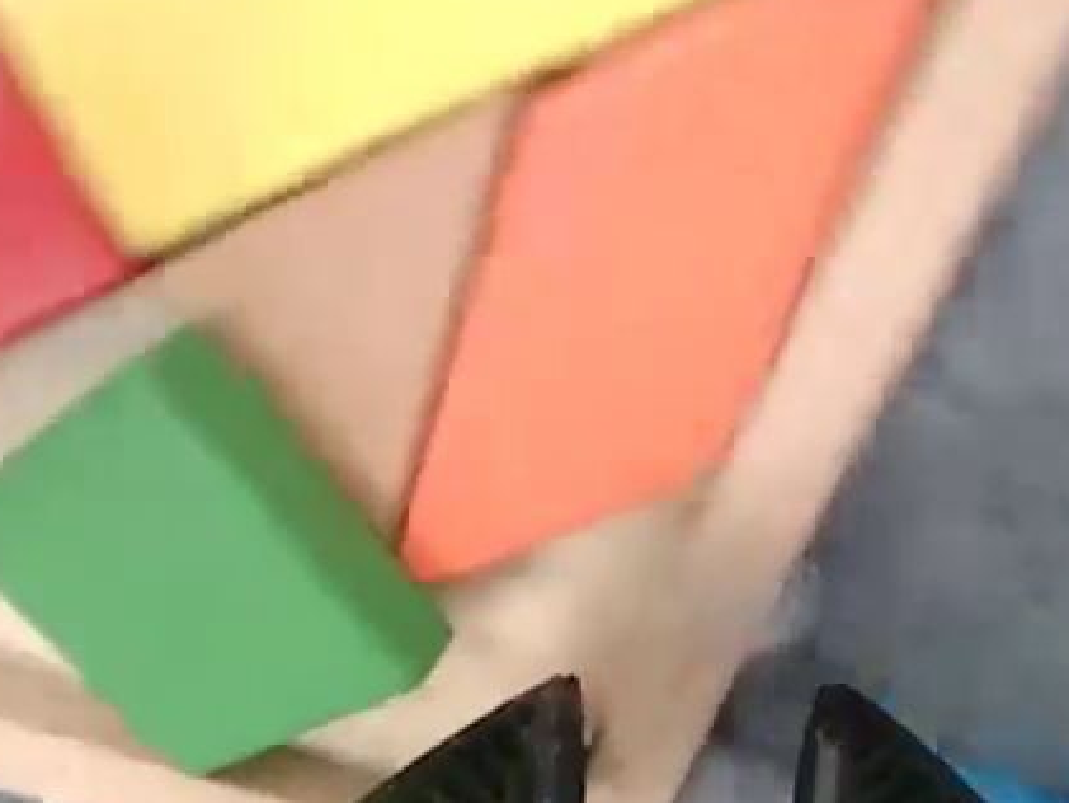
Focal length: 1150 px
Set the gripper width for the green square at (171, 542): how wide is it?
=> 3.2 centimeters
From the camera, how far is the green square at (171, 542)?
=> 10.7 centimeters
